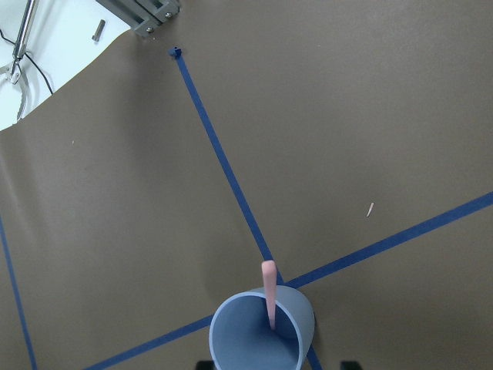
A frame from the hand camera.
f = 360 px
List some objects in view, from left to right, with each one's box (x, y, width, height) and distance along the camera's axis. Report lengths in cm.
small metal bolt: [92, 19, 14, 23]; 66.5 cm
light blue cup: [209, 286, 105, 84]; 33.5 cm

